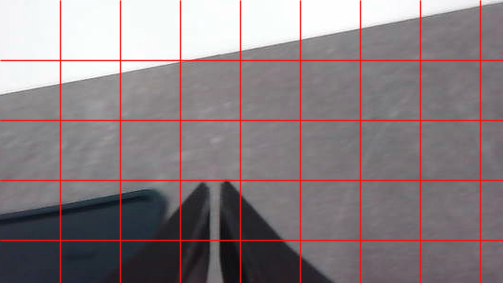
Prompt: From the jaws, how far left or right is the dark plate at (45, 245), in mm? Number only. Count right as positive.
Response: -160

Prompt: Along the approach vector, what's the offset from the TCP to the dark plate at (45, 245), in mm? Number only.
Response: 224

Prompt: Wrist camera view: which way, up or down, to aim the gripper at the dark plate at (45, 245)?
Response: down

